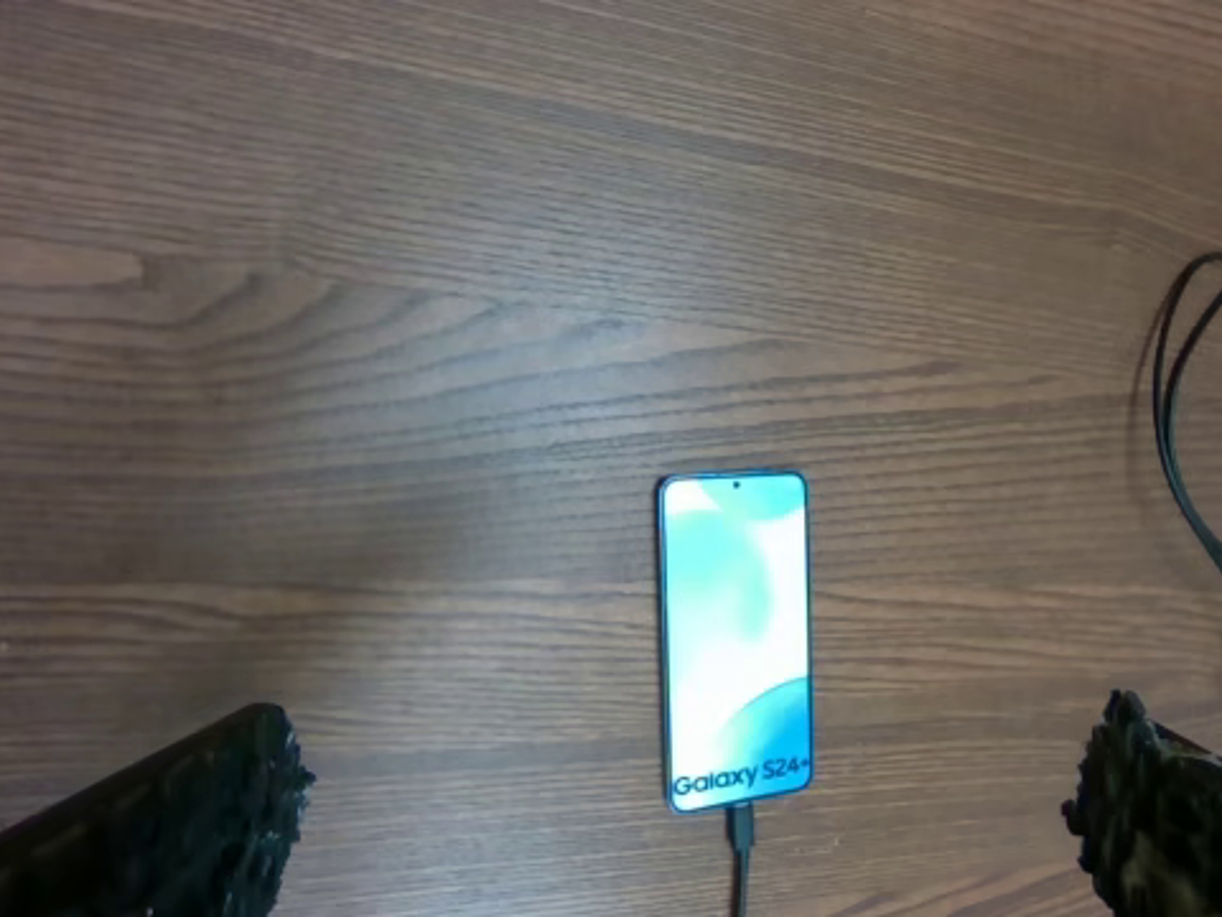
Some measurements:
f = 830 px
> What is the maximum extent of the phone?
approximately 0.158 m
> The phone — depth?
approximately 0.391 m
